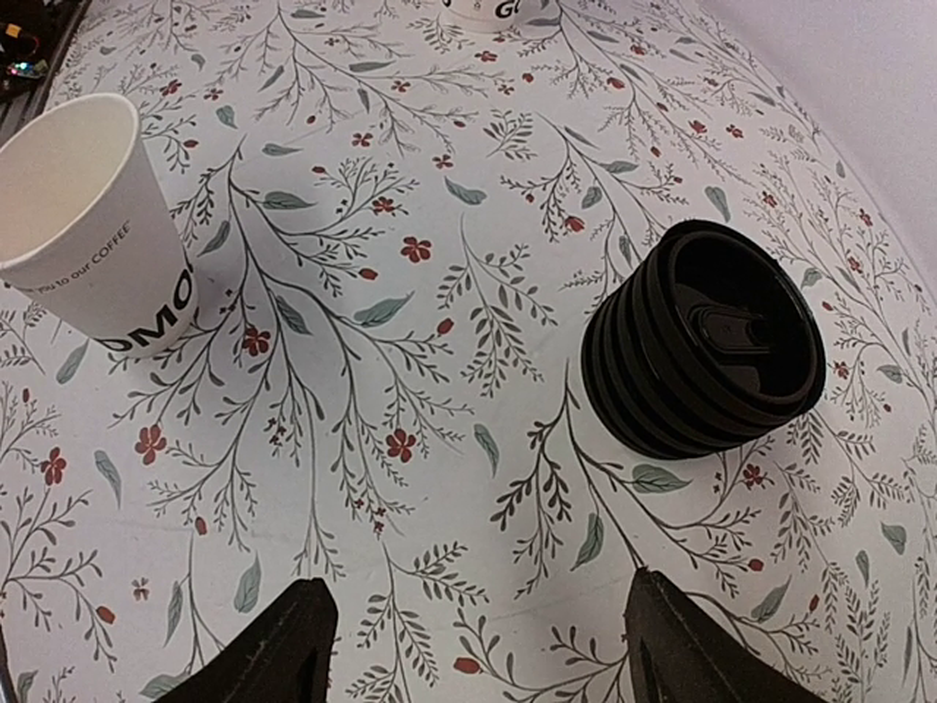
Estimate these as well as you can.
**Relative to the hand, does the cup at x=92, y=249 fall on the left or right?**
left

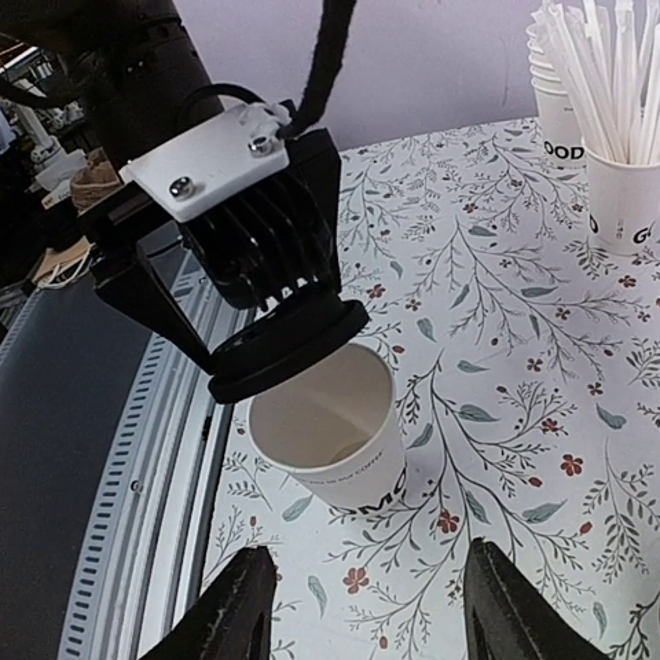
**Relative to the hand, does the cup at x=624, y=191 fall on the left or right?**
right

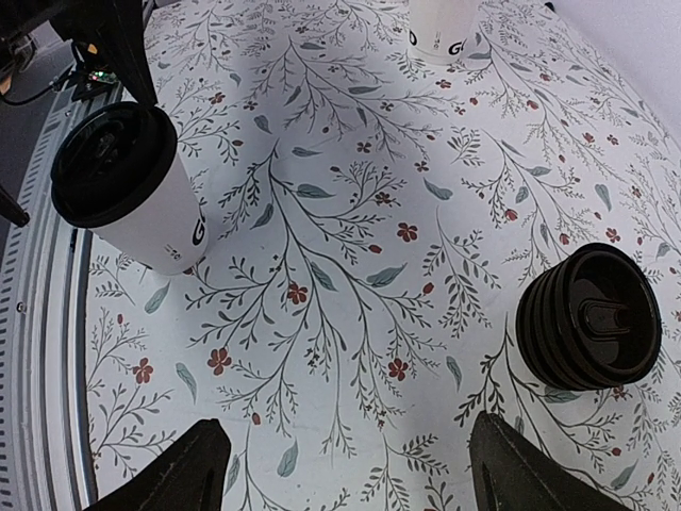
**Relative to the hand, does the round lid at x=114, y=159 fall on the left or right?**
left

